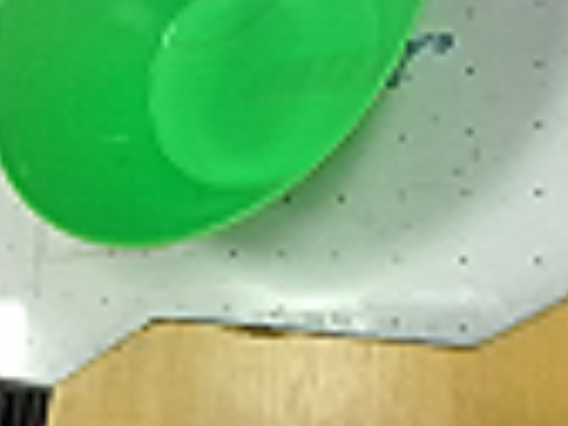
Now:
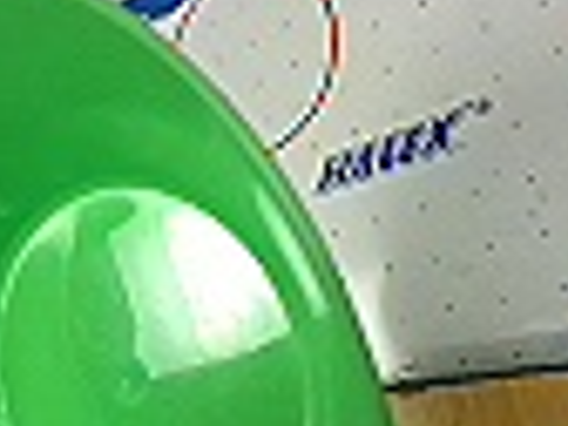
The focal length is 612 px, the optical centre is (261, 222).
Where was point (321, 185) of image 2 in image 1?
hidden
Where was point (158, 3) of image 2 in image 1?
out of view
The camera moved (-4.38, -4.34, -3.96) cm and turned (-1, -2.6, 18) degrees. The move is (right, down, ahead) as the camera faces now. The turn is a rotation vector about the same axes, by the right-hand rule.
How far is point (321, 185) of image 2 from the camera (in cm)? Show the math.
Match in image 1: hidden, so can't triangulate
Estimated depth ≈ 32.4 cm
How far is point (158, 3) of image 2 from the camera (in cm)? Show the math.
Match in image 1: out of view, so can't triangulate
Estimated depth ≈ 38.6 cm
